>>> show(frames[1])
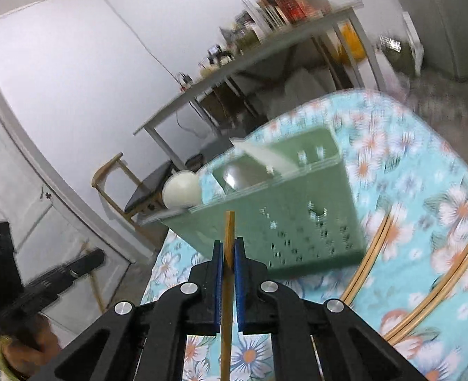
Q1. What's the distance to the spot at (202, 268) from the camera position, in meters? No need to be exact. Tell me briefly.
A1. Approximately 0.1 metres.

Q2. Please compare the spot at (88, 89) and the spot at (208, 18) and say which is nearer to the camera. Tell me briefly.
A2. Closer: the spot at (88, 89)

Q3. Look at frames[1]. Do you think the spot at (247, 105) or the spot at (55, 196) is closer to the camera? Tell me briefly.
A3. The spot at (55, 196), by the look of it.

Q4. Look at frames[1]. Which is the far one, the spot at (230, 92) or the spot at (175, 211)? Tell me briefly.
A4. The spot at (230, 92) is further away.

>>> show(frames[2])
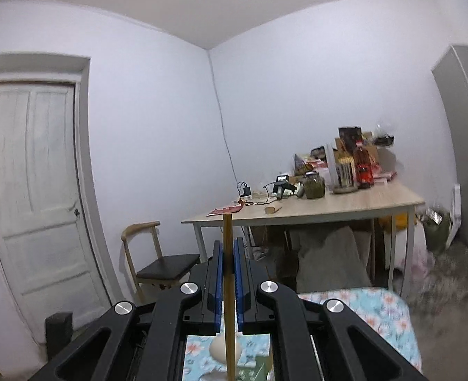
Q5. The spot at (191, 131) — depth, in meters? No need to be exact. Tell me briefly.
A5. The spot at (191, 131) sits about 2.1 metres away.

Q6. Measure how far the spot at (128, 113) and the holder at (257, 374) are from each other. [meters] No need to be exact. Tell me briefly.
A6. Straight line: 1.8 metres.

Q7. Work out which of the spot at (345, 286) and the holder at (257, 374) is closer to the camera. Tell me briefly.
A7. The closer one is the holder at (257, 374).

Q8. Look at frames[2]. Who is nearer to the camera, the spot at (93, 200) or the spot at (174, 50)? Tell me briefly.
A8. The spot at (93, 200) is closer to the camera.

